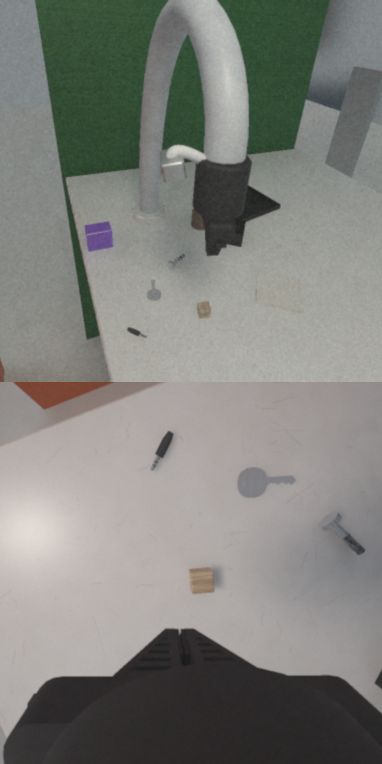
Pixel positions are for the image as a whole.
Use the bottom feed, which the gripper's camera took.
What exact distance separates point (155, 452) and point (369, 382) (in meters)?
0.192

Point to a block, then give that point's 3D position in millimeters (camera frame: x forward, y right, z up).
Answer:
(201, 580), at (286, 9, -7)

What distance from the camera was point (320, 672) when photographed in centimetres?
33.9

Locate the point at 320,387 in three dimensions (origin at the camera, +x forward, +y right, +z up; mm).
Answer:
(284, 110, 159)

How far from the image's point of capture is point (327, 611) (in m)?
0.326

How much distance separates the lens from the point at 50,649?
0.304m

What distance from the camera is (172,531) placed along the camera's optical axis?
0.965 feet

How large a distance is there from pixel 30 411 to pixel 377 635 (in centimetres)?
113.5

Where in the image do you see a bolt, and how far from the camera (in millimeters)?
[341, 531], 297 millimeters

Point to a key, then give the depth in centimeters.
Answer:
(258, 481), 29.1 centimeters

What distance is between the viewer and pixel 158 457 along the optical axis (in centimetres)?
27.4

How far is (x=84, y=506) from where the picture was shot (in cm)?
28.1

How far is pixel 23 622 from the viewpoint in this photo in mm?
296

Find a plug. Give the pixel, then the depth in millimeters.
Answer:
[162, 448], 271 millimeters

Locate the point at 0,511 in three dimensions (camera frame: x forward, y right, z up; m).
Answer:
(0.273, -0.177, 0.057)

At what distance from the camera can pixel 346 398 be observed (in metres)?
0.288

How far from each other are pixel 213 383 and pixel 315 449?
0.353 ft

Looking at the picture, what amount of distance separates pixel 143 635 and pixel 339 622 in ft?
0.641
